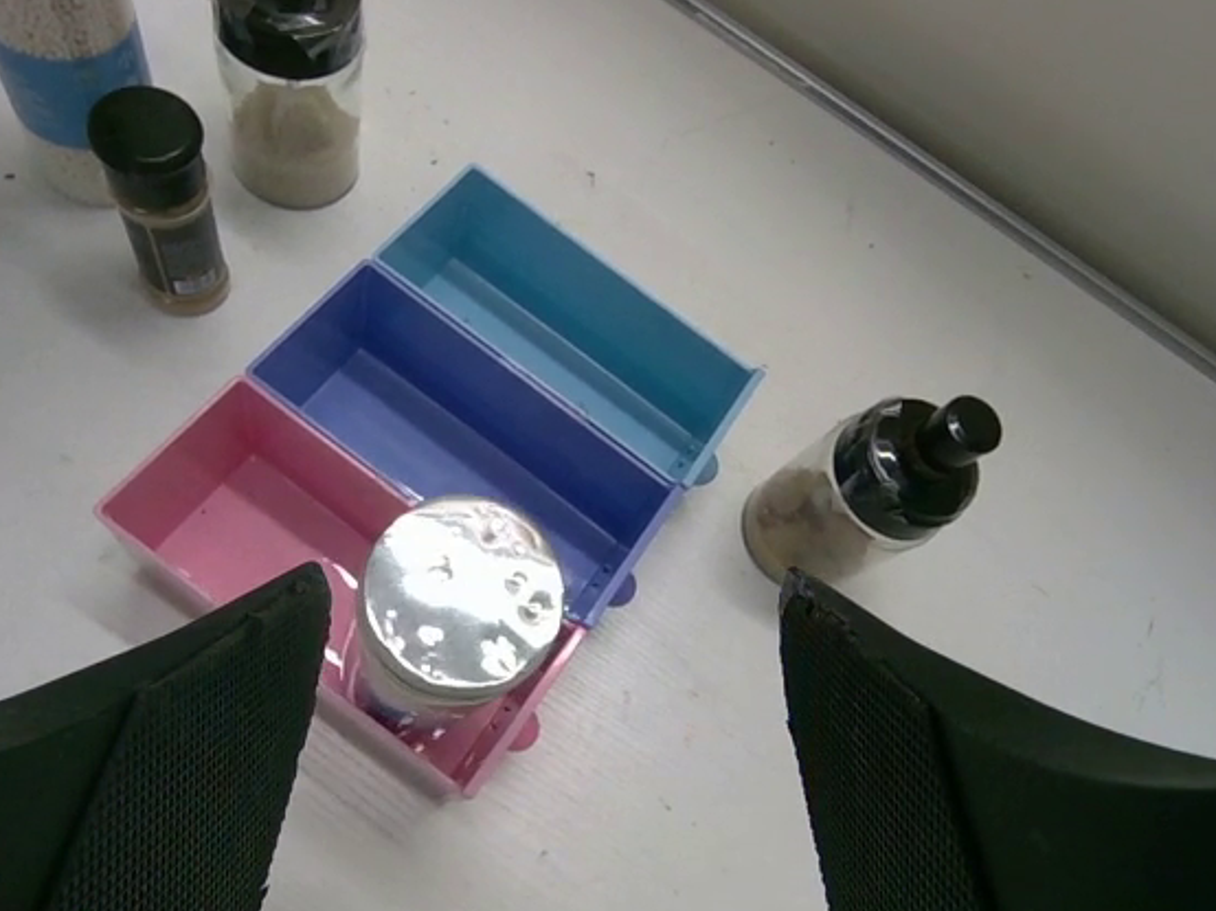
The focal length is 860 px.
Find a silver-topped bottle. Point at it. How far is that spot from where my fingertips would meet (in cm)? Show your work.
Where the fingertips would meet: at (550, 587), depth ≈ 14.9 cm
Silver-topped bottle: at (462, 598), depth ≈ 23.8 cm
Forward = object depth − fingertip depth = 23.8 − 14.9 = 8.9 cm
Right of the fingertips ≈ -2.8 cm
Down from the fingertips ≈ 1.3 cm
Total distance = √(forward² + right² + down²) = √(8.9² + (-2.8)² + 1.3²) = 9.4 cm
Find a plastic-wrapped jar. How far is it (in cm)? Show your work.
Location: (290, 40)
Edge pixels: (225, 82), (361, 75)
Span in pixels = √((361 − 225)² + (82 − 75)²) = 136 px
Actual span ≈ 5.9 cm
Distance = focal length × actual span ÷ span in pixels = 860 × 5.9 ÷ 136 = 37.3 cm
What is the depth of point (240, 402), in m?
0.343
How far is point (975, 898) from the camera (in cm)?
7.3
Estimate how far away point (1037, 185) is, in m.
0.609
